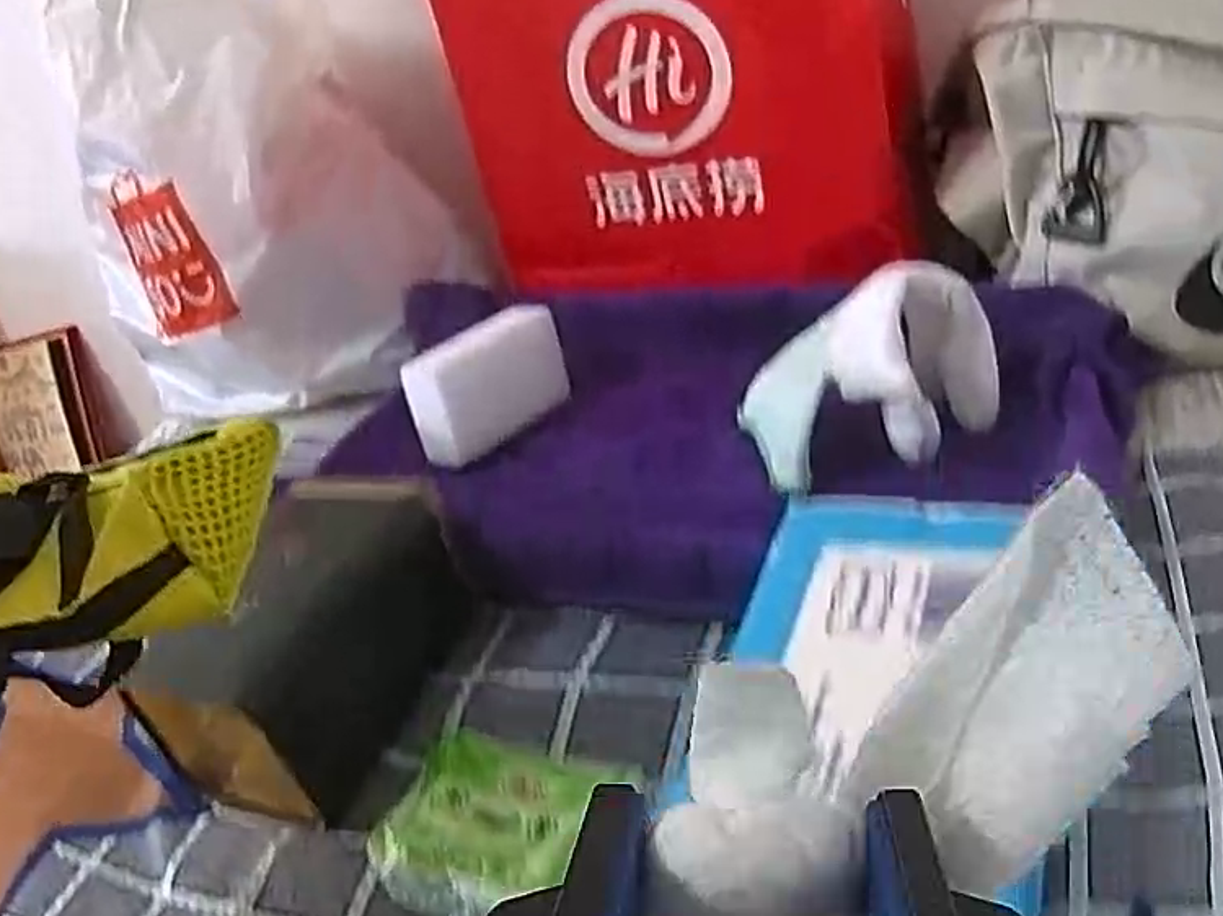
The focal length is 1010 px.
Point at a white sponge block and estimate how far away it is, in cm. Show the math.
Position in the image: (486, 383)
Edge pixels: (461, 333), (515, 434)
Span in pixels = sqrt((515 - 461)^2 + (434 - 333)^2) = 115 px
Actual span: about 5.7 cm
Distance from the camera = focal length * actual span / span in pixels = 1010 * 5.7 / 115 = 50.1 cm
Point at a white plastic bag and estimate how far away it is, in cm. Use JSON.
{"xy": [260, 229], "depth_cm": 46.1}
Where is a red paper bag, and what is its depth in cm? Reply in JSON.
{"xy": [675, 36], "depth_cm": 44.0}
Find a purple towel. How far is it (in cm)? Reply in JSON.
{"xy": [649, 486], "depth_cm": 43.7}
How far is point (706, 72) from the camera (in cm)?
45.1
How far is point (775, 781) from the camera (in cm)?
12.2
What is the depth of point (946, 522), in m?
0.301
